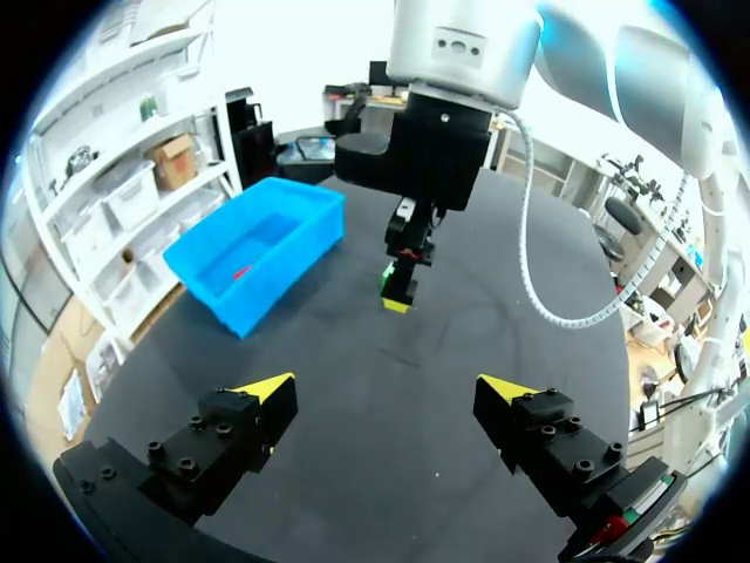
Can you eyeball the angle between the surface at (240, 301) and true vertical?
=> 5°
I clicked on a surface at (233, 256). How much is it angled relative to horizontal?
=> 4°
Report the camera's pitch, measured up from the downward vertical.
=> 43°
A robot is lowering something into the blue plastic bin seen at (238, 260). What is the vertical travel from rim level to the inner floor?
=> 6.9 cm
